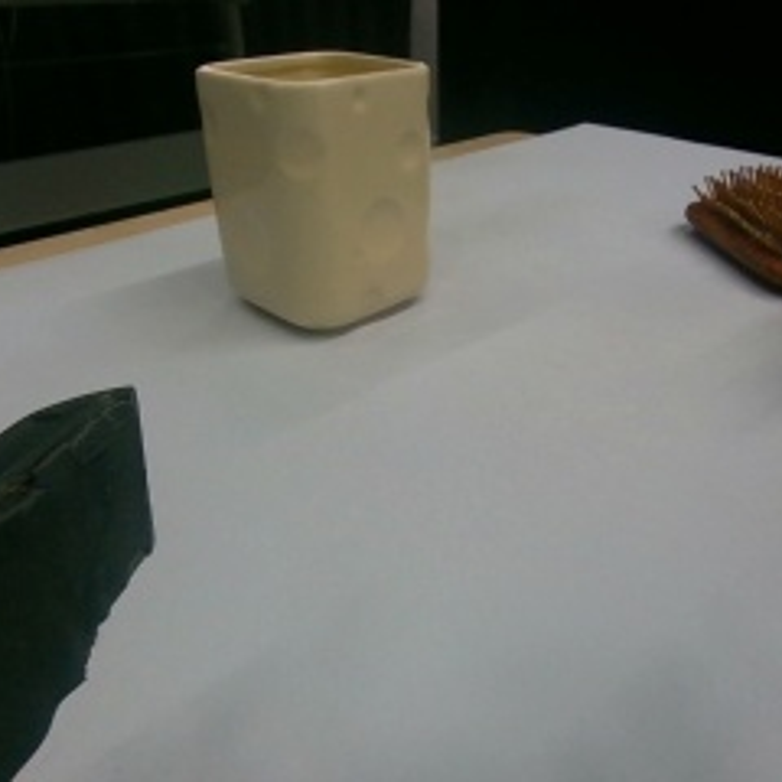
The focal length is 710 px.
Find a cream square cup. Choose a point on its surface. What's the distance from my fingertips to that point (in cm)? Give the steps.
Where the fingertips would meet: at (490, 438), depth ≈ 11.4 cm
Cream square cup: at (311, 115), depth ≈ 27.6 cm
Ahead = object depth - fingertip depth = 27.6 - 11.4 = 16.2 cm
Right of the fingertips ≈ -5.6 cm
Down from the fingertips ≈ -11.5 cm
Distance = sqrt(ahead^2 + right^2 + down^2) = sqrt(16.2^2 + (-5.6)^2 + (-11.5)^2) = 20.6 cm
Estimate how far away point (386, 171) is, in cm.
30.9
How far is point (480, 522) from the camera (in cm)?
22.6
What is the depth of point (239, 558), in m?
0.212
